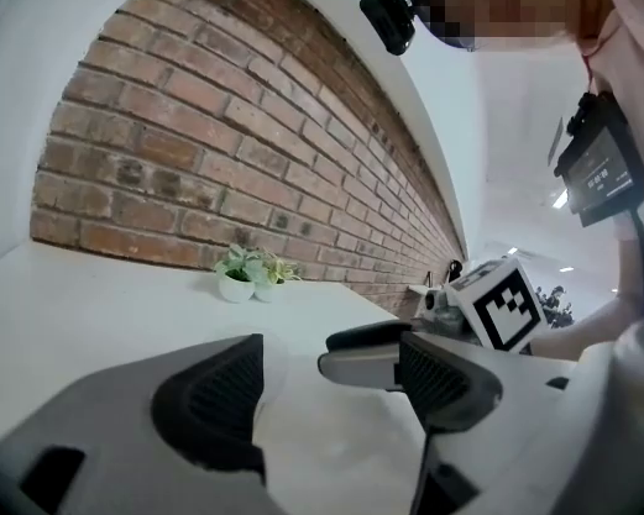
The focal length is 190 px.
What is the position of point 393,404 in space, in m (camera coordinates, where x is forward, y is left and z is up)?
(0.209, -0.094, -0.202)

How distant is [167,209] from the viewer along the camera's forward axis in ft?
0.90

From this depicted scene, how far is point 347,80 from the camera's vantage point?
0.40m

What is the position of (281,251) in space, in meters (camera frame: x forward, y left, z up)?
(0.470, 0.104, 0.015)

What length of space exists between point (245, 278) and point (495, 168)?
454.8cm

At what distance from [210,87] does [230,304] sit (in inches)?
15.42

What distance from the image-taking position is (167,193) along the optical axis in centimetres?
26.5

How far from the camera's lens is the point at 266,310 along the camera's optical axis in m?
0.32

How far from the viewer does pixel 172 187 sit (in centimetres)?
26.7

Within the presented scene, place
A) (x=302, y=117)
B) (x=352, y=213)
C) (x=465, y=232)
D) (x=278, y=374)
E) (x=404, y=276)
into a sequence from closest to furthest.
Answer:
(x=278, y=374)
(x=302, y=117)
(x=352, y=213)
(x=404, y=276)
(x=465, y=232)

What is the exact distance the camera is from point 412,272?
1.23 meters

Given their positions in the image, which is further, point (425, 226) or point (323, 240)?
point (425, 226)

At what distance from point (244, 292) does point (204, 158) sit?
9.91 inches

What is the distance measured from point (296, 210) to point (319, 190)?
0.294ft

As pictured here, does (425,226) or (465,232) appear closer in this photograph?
(425,226)

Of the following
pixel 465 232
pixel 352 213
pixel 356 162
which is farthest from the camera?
pixel 465 232

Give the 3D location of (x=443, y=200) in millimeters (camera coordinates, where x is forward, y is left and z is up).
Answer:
(1240, -936, 432)

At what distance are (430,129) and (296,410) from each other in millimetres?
856

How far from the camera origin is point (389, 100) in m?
0.53

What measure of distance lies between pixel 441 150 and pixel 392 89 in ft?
1.17

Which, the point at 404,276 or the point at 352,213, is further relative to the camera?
the point at 404,276

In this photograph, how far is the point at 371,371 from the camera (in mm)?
133

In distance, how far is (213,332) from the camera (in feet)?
0.71
